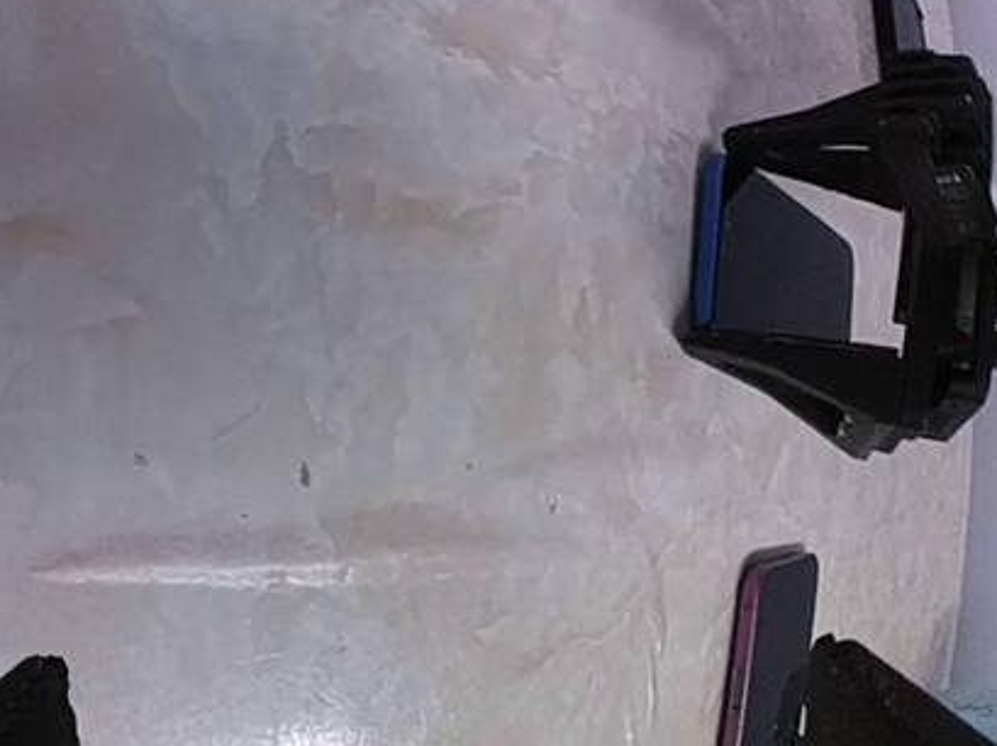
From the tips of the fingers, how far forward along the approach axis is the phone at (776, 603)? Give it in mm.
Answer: 171 mm.
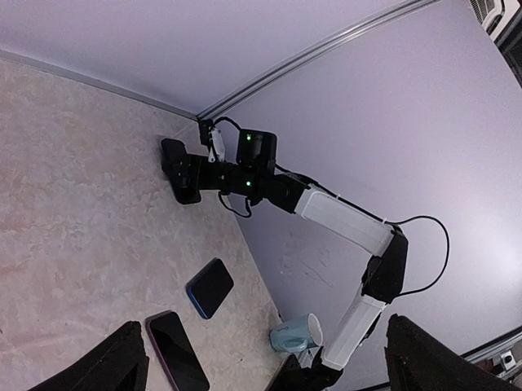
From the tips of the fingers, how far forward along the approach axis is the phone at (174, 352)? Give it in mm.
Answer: 177 mm.
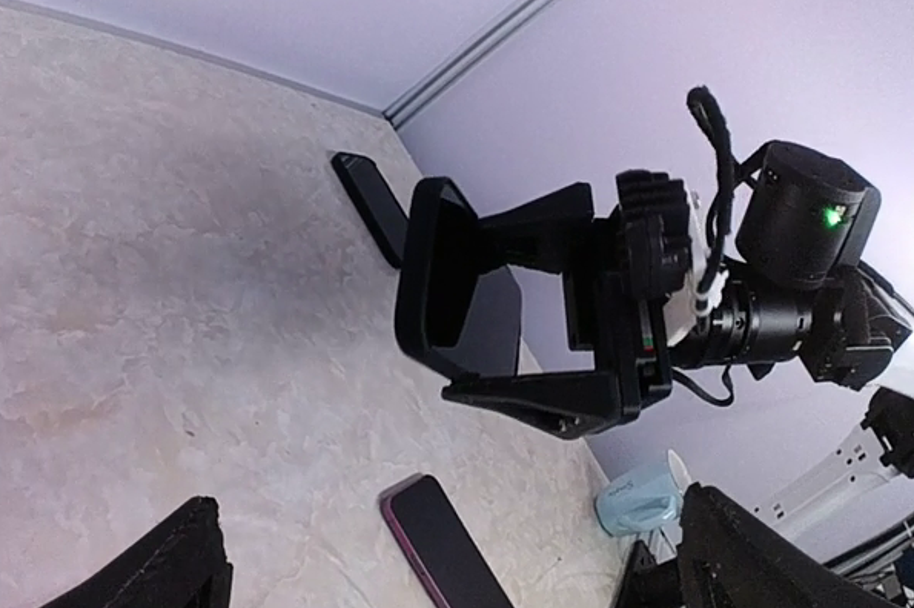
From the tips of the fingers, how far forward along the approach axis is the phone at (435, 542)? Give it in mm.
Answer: 168 mm.
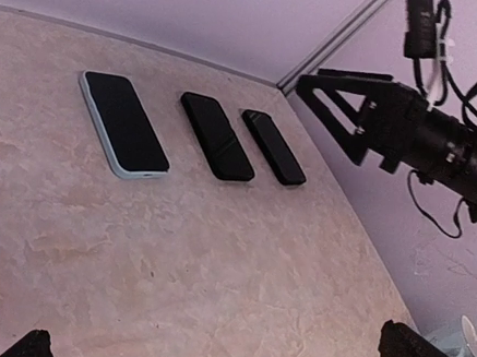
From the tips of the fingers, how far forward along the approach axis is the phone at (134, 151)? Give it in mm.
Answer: 313 mm.
